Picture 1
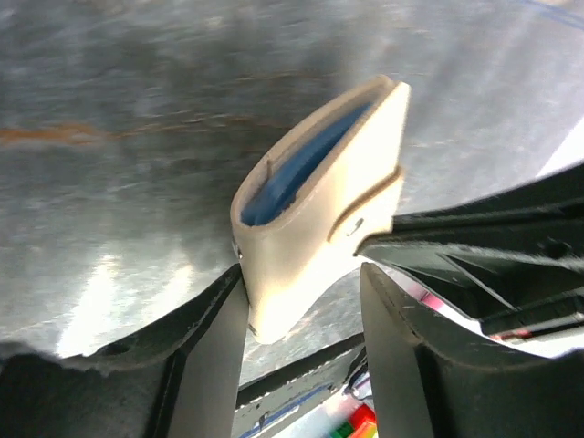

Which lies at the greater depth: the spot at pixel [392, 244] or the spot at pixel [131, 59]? the spot at pixel [392, 244]
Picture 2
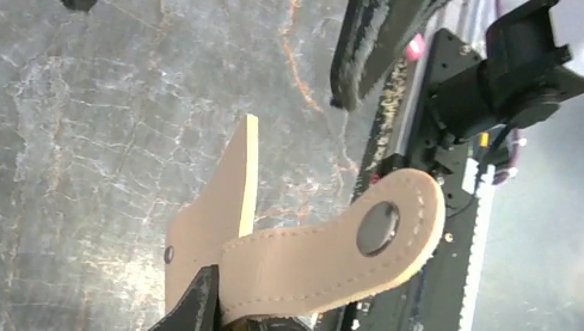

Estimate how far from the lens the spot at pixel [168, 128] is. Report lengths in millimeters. around 392 millimetres
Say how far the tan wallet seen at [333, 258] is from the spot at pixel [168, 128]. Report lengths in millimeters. around 321 millimetres
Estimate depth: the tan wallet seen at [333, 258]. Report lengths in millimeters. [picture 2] around 91 millimetres
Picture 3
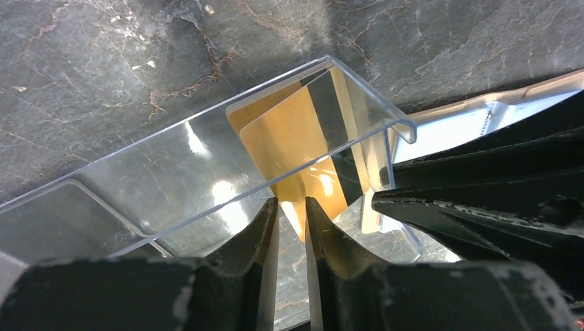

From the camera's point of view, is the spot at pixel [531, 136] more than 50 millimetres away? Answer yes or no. yes
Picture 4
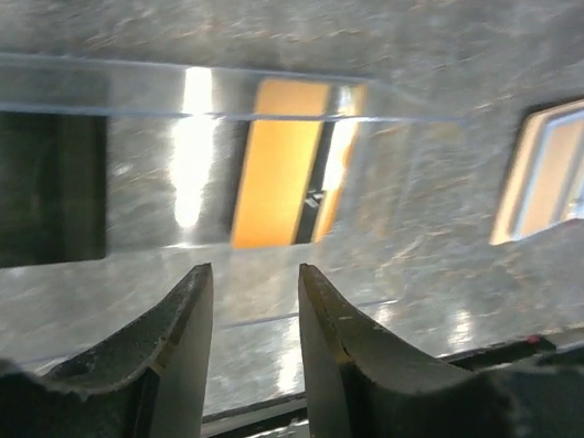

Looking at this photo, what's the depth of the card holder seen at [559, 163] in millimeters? around 345 millimetres
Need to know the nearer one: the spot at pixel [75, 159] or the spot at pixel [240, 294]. the spot at pixel [75, 159]
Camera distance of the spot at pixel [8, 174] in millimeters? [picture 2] around 320 millimetres
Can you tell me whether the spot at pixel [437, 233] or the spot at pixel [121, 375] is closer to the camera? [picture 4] the spot at pixel [121, 375]
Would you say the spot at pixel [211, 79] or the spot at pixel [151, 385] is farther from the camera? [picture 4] the spot at pixel [211, 79]
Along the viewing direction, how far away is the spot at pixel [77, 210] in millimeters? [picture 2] around 337 millimetres
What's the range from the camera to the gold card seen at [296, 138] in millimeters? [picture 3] around 139 millimetres
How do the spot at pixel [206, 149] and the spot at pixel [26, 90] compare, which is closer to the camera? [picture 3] the spot at pixel [26, 90]
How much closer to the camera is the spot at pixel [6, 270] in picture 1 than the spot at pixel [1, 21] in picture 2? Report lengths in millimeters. 238 millimetres
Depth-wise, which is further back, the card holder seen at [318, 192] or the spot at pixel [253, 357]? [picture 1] the spot at pixel [253, 357]
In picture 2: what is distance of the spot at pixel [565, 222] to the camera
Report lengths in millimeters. around 626 millimetres
